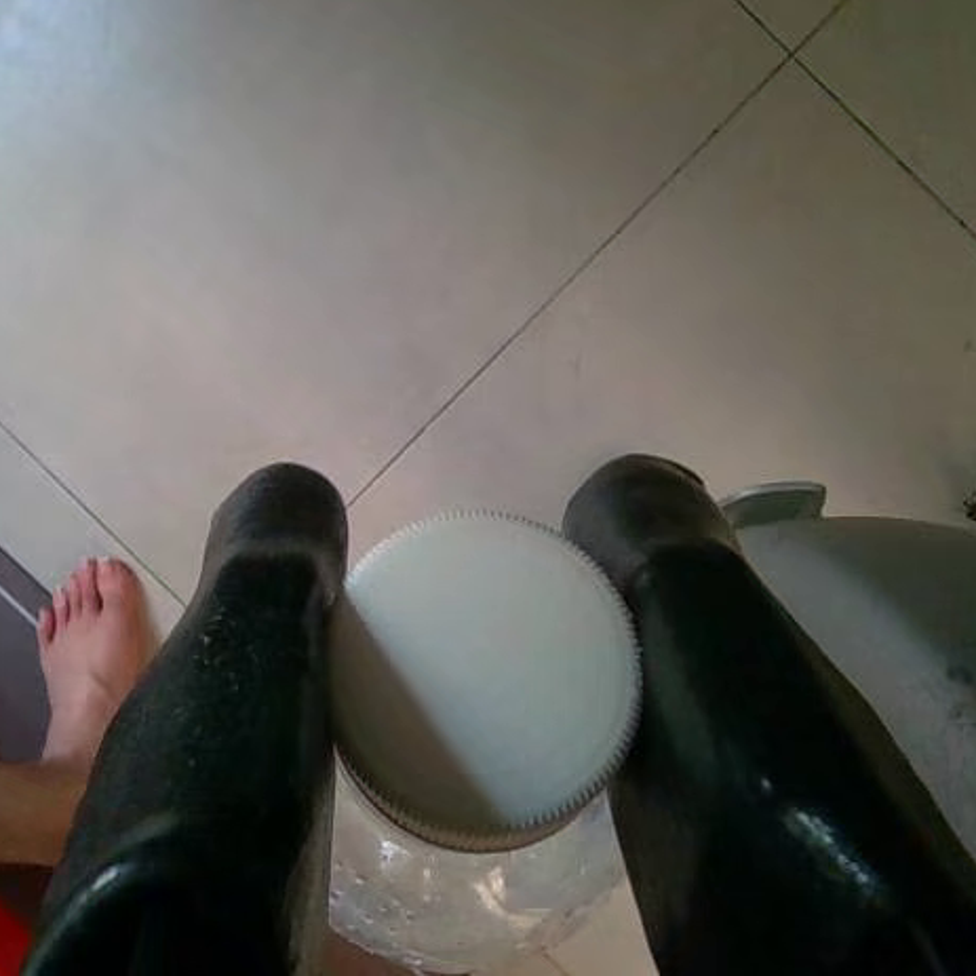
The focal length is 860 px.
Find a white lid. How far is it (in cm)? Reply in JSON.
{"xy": [481, 654], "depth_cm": 7.2}
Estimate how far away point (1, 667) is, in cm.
73.4
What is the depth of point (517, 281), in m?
0.60
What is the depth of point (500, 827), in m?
0.07
